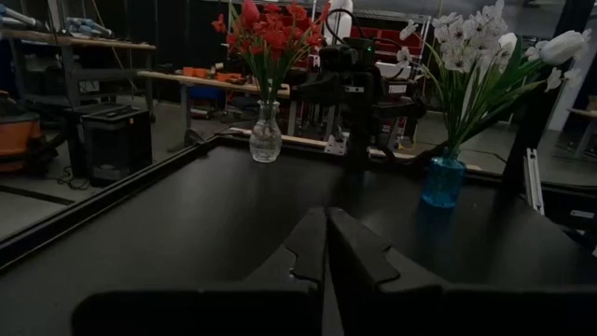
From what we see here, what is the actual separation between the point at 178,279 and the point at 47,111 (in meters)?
3.069

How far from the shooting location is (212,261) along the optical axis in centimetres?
36.2

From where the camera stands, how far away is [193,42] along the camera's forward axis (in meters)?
3.971

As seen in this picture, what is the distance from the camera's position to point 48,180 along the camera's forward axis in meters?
2.227

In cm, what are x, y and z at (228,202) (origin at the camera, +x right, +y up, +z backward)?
(-12.1, -5.2, -50.8)

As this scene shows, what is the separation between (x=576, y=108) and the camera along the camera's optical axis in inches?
176.92

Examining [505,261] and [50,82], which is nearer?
[505,261]

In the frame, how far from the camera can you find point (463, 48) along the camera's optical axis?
0.397 metres

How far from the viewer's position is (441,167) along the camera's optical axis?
0.560 meters

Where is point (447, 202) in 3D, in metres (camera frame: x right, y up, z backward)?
(0.279, -0.059, -0.573)

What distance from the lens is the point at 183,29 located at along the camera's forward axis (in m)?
3.965

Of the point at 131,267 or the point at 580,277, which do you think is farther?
the point at 580,277

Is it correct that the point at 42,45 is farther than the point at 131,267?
Yes

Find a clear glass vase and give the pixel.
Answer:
(266, 138)

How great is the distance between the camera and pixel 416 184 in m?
0.674

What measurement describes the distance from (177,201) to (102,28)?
13.520 ft

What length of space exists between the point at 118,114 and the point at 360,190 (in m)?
2.242

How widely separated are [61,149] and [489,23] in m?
3.245

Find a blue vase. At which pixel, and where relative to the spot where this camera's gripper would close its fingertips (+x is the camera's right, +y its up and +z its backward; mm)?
(443,180), offset (257, 1, -453)
